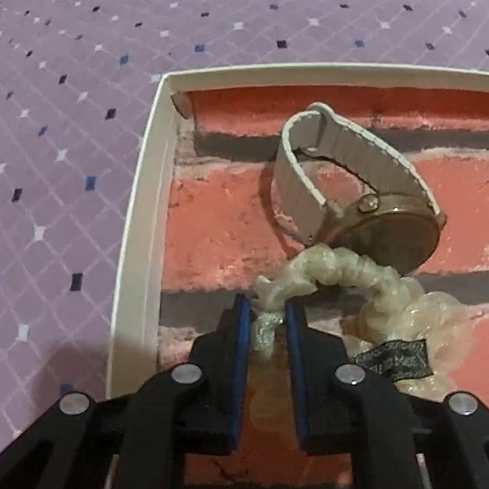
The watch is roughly 2.7 in across.
